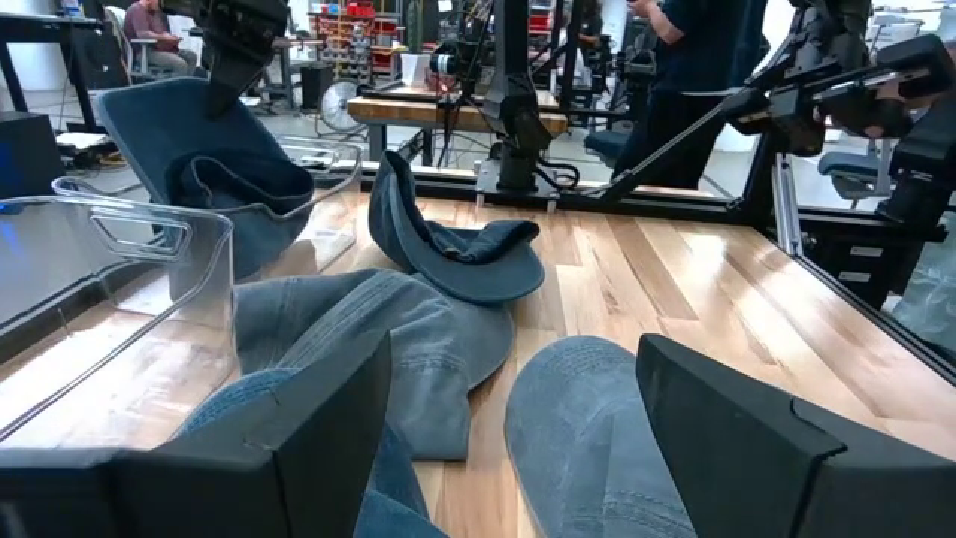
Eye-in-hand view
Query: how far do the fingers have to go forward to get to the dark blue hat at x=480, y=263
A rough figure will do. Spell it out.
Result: Fourteen inches.
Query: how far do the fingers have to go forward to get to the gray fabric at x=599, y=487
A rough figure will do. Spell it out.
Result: Three inches.
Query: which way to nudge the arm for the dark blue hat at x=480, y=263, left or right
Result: Left.
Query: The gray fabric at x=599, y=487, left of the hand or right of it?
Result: Right.
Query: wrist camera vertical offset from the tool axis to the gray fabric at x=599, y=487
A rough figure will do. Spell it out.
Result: Down: four inches.
